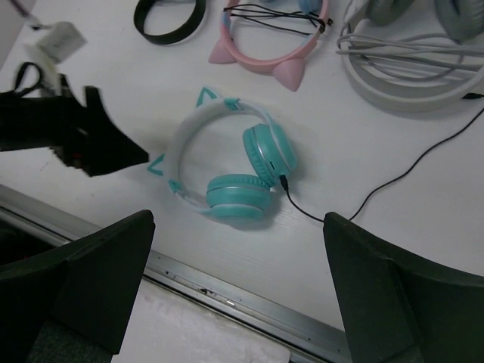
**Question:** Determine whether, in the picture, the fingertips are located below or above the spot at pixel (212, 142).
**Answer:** Below.

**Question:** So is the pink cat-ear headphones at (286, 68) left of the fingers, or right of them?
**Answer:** Right.

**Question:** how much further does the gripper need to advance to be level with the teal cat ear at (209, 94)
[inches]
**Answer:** Approx. 13.6in.

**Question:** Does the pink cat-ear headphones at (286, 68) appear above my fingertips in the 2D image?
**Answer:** Yes.

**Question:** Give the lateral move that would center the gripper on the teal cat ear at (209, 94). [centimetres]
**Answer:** Left 6.3cm.

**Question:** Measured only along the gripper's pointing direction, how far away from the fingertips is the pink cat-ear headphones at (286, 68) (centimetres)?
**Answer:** Approx. 33.9cm.

